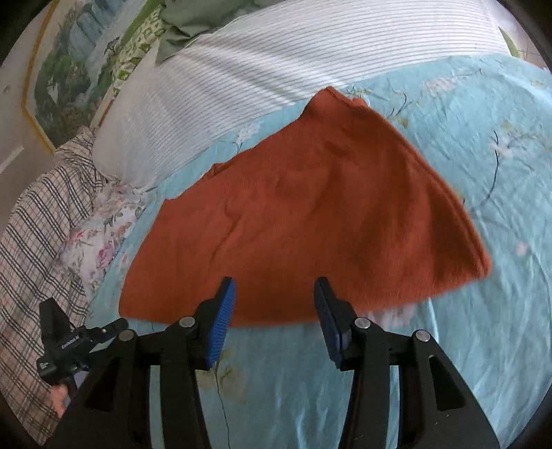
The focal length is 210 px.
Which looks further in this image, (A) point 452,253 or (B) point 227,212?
(B) point 227,212

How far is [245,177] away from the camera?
1.049 ft

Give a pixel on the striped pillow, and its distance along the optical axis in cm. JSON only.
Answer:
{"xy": [276, 52], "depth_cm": 32.0}

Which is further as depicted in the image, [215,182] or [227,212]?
[215,182]

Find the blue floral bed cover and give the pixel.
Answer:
(483, 345)

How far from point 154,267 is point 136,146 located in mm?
454

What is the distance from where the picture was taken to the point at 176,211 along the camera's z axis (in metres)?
0.371

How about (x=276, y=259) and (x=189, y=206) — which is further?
(x=189, y=206)

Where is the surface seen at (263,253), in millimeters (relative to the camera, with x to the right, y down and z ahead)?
(-9, 23, 204)

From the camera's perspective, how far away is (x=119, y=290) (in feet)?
1.335

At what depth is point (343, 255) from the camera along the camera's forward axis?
15.0 cm

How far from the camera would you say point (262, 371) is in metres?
0.142

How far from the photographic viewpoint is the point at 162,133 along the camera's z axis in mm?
486

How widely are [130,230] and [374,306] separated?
0.708 meters

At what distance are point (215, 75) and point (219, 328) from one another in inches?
19.20

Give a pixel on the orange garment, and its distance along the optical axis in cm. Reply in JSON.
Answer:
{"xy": [304, 214], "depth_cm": 20.4}

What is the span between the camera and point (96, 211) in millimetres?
567

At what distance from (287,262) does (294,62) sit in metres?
0.399

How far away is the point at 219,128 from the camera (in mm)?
470

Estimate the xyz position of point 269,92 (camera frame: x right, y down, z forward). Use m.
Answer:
(-0.006, -0.296, 0.391)
